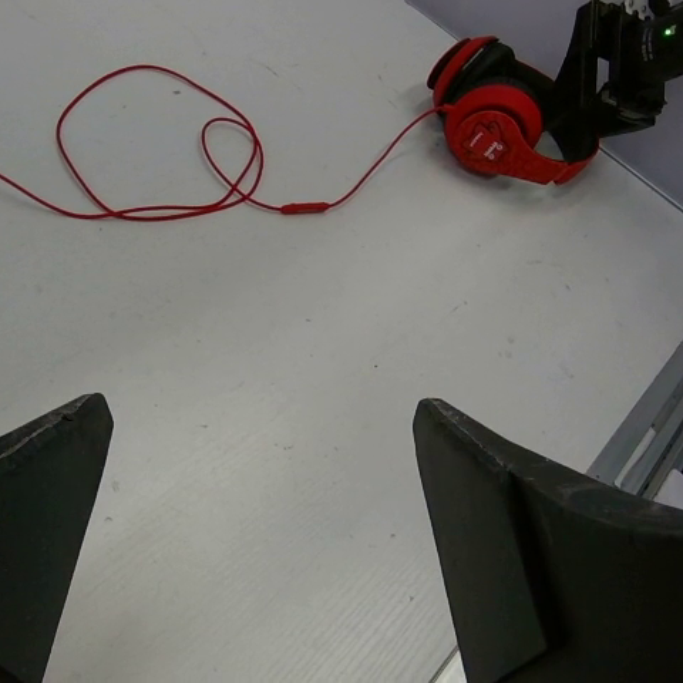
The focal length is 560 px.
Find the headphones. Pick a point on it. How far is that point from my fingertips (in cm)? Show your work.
Where the fingertips would meet: at (259, 409), depth ≈ 14.9 cm
Headphones: at (494, 100), depth ≈ 50.4 cm
Ahead = object depth − fingertip depth = 50.4 − 14.9 = 35.5 cm
Right of the fingertips ≈ 20.1 cm
Down from the fingertips ≈ -24.1 cm
Straight-line distance = √(ahead² + right² + down²) = √(35.5² + 20.1² + (-24.1)²) = 47.4 cm
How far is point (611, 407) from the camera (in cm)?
45.0
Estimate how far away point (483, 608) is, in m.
0.10
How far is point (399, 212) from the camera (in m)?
0.51
